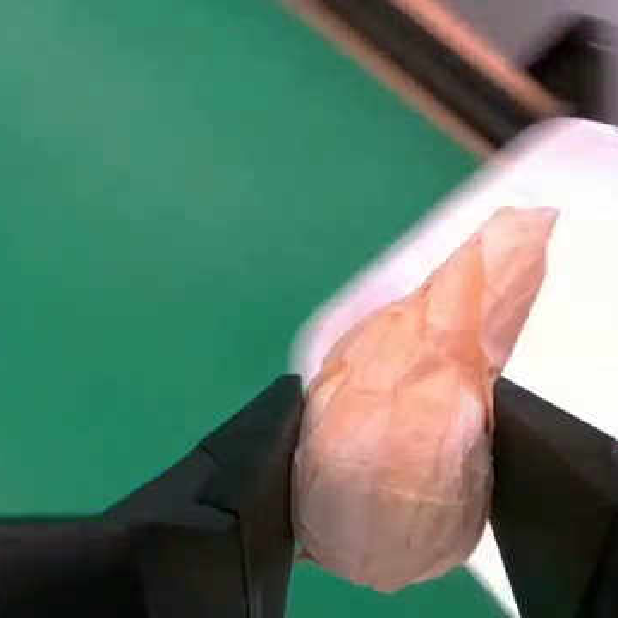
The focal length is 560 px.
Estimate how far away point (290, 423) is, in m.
0.086
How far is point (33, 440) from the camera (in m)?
0.268
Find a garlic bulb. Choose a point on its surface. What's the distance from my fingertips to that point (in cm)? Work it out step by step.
Where the fingertips would meet: pixel (376, 405), depth ≈ 10.9 cm
Garlic bulb: pixel (407, 431), depth ≈ 8.5 cm
Ahead = object depth - fingertip depth = 8.5 - 10.9 = -2.4 cm
Right of the fingertips ≈ 0.2 cm
Down from the fingertips ≈ 0.0 cm
Total distance = sqrt(ahead^2 + right^2 + down^2) = sqrt((-2.4)^2 + 0.2^2 + 0.0^2) = 2.4 cm
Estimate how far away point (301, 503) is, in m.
0.088
